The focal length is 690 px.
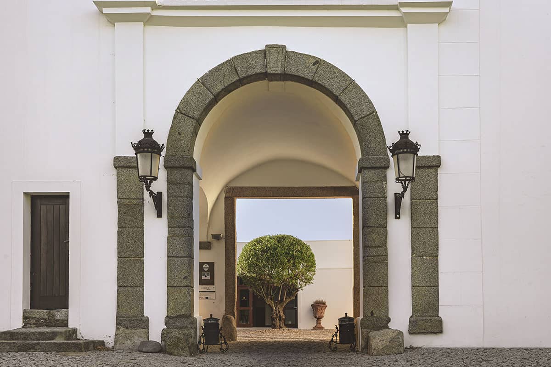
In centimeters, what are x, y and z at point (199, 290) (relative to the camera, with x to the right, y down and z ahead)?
(-132, 187, 1206)

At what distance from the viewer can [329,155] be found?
10938 millimetres

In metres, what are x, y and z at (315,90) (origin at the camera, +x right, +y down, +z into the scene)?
(0.44, -1.01, 7.53)

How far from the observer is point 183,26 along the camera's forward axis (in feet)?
23.7

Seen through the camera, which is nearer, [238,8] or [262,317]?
[238,8]

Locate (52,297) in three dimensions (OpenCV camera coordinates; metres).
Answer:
(-2.34, 1.19, 7.22)

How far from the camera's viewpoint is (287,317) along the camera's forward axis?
17531 millimetres

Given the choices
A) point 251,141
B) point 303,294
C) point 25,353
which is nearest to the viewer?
point 25,353

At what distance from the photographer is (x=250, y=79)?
7242 mm

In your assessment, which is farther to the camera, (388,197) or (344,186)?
(344,186)

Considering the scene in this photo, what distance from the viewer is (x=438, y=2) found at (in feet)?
22.6

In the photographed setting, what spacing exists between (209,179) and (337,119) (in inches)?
136

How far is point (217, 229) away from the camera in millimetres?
12289

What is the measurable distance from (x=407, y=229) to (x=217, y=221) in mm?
5820

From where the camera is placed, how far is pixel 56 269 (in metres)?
7.26

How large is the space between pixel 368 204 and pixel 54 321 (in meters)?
3.42

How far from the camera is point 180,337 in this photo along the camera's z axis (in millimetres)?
6691

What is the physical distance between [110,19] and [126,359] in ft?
11.3

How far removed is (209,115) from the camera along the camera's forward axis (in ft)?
24.4

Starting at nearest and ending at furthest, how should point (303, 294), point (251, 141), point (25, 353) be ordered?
1. point (25, 353)
2. point (251, 141)
3. point (303, 294)

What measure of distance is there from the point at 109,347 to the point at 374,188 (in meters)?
3.10

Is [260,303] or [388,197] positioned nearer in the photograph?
[388,197]

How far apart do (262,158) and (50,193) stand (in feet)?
16.6
